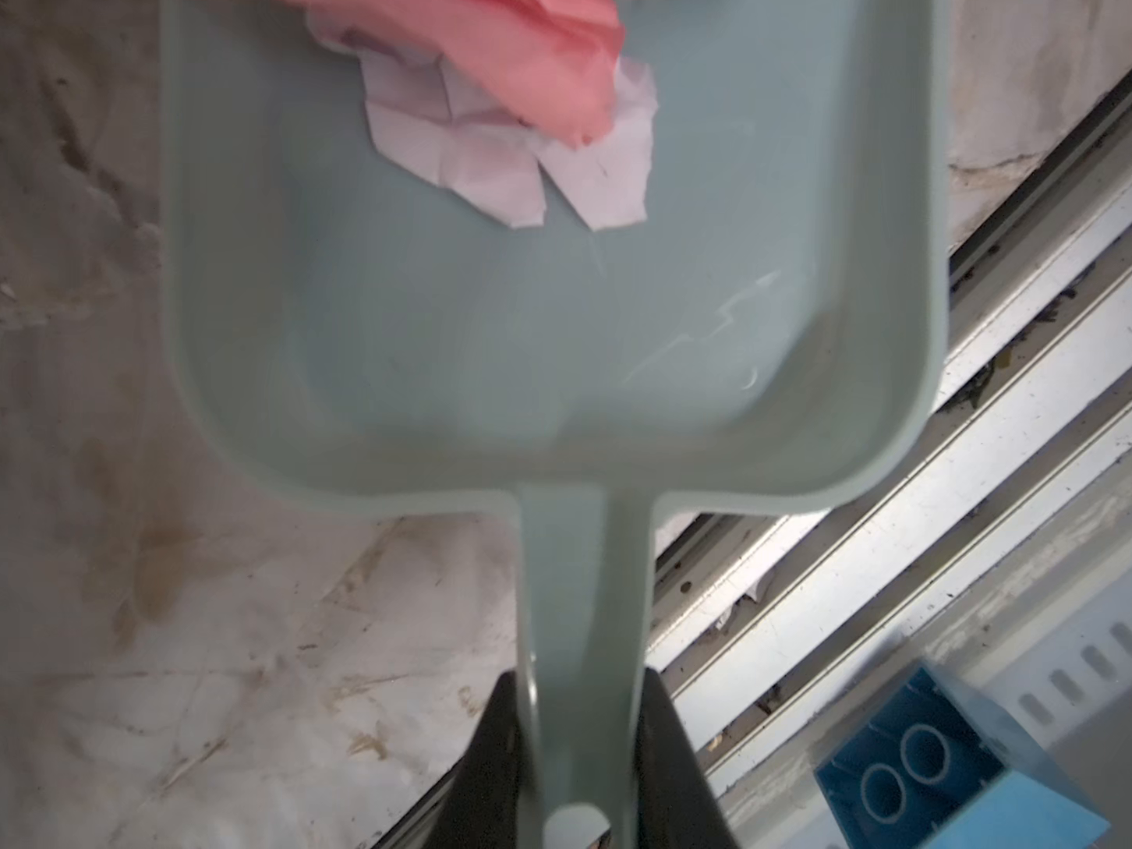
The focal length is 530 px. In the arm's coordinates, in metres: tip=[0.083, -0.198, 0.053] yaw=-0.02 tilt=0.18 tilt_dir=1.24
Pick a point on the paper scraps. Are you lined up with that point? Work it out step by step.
Paper scraps: pixel (466, 20)
Spot straight below the gripper: (567, 712)
Error right in the picture ≈ -0.013 m
Error up in the picture ≈ 0.103 m
Picture right, in the arm's axes = (cos(yaw), sin(yaw)) = (cos(-0.02), sin(-0.02)) = (1.000, -0.020)
Picture up, in the arm's axes = (-sin(yaw), cos(yaw)) = (0.020, 1.000)
Move = error right × picture right + error up × picture up = -0.013 × (1.000, -0.020) + 0.103 × (0.020, 1.000) = (-0.011, 0.103) m
Target = tip + move = (0.083, -0.198) + (-0.011, 0.103) = (0.072, -0.095) m
Length of the move = √((-0.011)² + 0.103²) = 0.104 m
Lined up (within 0.02 m)? 0.104 ≥ 0.02, so no
